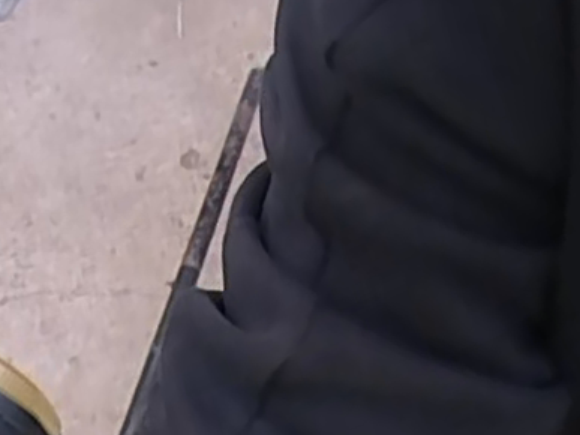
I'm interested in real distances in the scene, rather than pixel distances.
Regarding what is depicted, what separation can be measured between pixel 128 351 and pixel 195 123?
0.419 metres

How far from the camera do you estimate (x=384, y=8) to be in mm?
229

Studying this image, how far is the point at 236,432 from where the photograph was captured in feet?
0.901

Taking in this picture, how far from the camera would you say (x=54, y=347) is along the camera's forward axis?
4.609ft

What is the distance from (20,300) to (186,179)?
1.066ft

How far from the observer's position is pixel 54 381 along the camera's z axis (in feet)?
4.579

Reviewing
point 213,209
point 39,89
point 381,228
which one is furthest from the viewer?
point 39,89

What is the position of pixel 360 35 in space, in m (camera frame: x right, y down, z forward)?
(0.016, -0.043, 0.233)

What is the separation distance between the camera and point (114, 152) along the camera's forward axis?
5.238 feet

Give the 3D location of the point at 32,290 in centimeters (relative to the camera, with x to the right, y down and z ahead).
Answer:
(-39.9, 11.3, 150.0)

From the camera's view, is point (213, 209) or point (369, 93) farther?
point (213, 209)

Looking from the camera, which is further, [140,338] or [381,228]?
[140,338]

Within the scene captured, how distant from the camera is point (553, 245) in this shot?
0.248 m

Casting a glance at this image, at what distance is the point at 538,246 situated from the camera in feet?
0.814

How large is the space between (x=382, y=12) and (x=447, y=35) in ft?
0.051

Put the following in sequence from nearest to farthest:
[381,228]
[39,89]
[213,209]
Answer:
[381,228]
[213,209]
[39,89]

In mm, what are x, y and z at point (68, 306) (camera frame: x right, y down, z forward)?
(-327, 131, 1430)

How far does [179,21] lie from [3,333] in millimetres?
649

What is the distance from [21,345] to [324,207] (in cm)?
122.9

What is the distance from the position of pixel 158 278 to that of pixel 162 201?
0.137m

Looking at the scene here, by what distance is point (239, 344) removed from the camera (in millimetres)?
272

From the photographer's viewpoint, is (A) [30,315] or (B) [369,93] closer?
(B) [369,93]

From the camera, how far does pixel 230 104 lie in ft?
5.444
